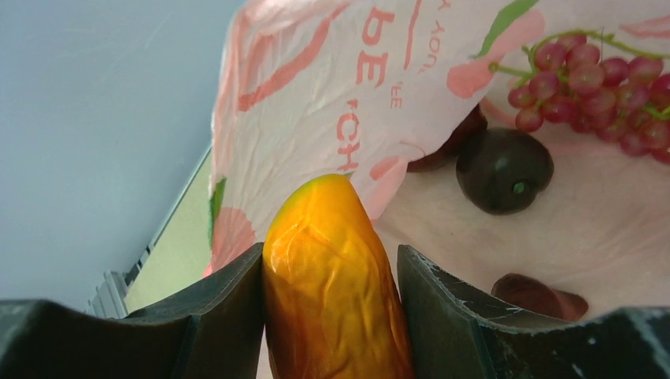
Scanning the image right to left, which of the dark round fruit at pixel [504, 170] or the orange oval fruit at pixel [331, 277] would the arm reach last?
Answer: The orange oval fruit.
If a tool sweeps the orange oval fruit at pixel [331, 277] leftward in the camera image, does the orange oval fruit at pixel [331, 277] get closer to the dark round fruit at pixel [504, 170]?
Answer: No.
